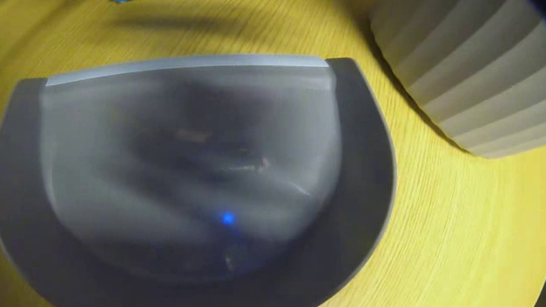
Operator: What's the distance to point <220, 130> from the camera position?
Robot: around 14.8cm
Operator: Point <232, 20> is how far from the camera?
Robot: around 18.1cm
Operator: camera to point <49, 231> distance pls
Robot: around 10.2cm
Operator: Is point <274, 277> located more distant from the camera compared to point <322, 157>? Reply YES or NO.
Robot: NO
